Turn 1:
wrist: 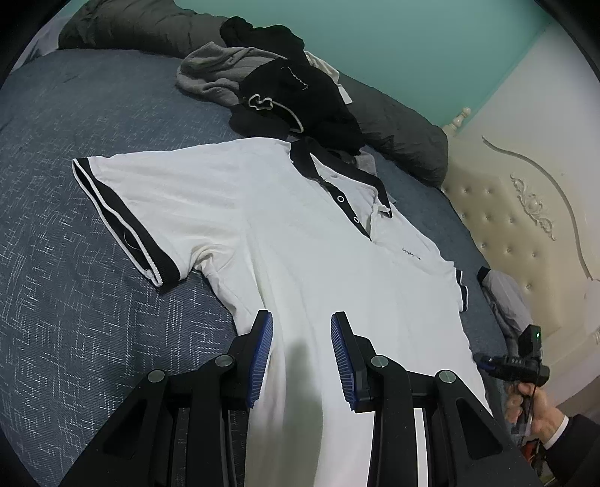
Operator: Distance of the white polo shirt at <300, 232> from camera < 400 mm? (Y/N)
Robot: Y.
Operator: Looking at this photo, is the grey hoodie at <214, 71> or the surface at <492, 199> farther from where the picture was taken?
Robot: In terms of distance to the camera, between the grey hoodie at <214, 71> and the surface at <492, 199> the larger belongs to the surface at <492, 199>.
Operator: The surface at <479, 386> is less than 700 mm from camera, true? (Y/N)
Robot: Y.
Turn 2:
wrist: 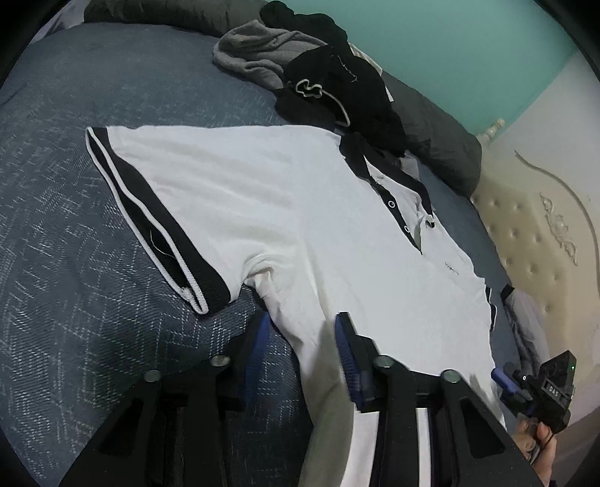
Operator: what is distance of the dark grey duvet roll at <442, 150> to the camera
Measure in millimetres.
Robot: Seen from the camera, the dark grey duvet roll at <442, 150> lies at a depth of 733 mm.
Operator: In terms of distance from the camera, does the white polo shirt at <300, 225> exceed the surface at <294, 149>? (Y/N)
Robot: N.
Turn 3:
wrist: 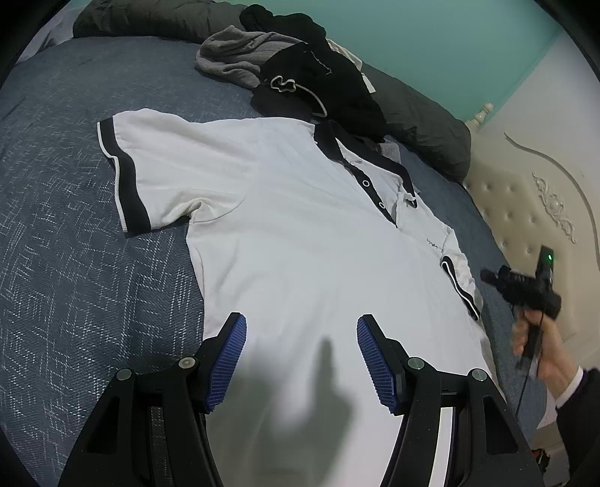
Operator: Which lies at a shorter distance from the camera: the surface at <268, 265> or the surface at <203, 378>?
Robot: Of the surface at <268, 265> and the surface at <203, 378>, the one in front from the camera's view is the surface at <203, 378>.
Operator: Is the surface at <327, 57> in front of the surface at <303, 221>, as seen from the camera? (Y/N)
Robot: N.
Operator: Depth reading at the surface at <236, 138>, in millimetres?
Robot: Looking through the camera, the surface at <236, 138> is about 216 mm away.
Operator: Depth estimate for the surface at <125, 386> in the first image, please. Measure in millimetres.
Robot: The camera is separated from the surface at <125, 386> in the first image by 90 mm.
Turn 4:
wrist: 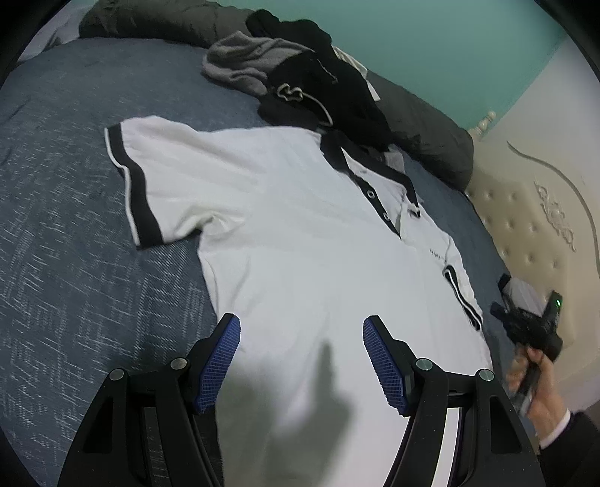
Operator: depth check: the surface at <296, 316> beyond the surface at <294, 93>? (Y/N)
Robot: N.
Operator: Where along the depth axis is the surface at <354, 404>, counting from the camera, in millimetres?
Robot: The surface at <354, 404> sits 141 mm from the camera.
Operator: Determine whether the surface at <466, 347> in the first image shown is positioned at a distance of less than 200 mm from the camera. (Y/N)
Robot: N.
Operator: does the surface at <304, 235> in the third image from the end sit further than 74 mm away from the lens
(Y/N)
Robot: Y.
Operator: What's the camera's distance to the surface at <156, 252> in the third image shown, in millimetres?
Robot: The surface at <156, 252> in the third image shown sits 123 mm from the camera.
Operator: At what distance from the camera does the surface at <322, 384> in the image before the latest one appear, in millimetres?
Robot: The distance between the lens and the surface at <322, 384> in the image before the latest one is 135 mm.
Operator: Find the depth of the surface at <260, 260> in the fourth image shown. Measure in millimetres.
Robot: The surface at <260, 260> in the fourth image shown lies at roughly 166 mm from the camera.
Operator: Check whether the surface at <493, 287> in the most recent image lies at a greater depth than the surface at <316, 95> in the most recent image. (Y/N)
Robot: Y.
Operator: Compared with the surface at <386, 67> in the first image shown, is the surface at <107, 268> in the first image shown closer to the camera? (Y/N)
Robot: Y.
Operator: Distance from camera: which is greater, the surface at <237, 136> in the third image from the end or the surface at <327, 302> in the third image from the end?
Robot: Depth comparison of the surface at <237, 136> in the third image from the end and the surface at <327, 302> in the third image from the end: the farther is the surface at <237, 136> in the third image from the end.
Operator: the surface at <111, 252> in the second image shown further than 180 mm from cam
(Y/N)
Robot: N.
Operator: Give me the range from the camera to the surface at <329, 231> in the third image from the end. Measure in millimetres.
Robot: The camera sees the surface at <329, 231> in the third image from the end at a depth of 192 mm.
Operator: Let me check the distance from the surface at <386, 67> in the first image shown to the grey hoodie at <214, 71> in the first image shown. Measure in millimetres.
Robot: Measured point to point, the surface at <386, 67> in the first image shown and the grey hoodie at <214, 71> in the first image shown are 875 mm apart.
